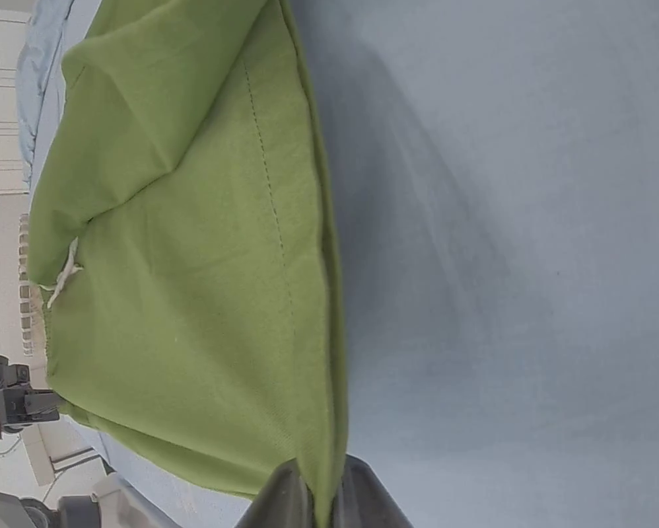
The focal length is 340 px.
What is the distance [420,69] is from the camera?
0.299ft

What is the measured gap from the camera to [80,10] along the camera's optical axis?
1.320ft

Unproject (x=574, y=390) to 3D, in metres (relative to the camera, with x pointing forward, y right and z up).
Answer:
(0.071, 0.062, -0.030)

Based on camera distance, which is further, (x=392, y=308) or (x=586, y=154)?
(x=392, y=308)

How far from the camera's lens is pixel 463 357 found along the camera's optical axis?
90 millimetres

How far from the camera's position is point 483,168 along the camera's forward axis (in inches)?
3.30

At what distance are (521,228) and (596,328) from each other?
30 millimetres

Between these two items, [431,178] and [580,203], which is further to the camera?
[431,178]

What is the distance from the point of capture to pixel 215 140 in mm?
126

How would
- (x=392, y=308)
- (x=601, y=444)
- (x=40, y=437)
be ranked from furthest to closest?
(x=40, y=437) → (x=392, y=308) → (x=601, y=444)

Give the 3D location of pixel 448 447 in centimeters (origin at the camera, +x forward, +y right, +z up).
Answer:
(9.3, 3.7, -5.5)

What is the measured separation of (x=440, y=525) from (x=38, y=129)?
1.242 meters

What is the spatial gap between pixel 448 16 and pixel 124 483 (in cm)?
63.8

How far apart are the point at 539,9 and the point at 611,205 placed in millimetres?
52

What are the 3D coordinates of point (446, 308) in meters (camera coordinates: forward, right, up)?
(0.093, 0.033, -0.012)

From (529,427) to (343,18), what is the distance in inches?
5.52

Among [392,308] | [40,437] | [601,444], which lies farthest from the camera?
[40,437]

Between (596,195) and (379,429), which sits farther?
(379,429)

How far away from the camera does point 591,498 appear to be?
66mm

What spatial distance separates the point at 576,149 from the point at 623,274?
3.1 centimetres

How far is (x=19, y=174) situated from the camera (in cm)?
168.3

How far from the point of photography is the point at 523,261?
0.079 meters

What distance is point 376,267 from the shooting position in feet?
0.350
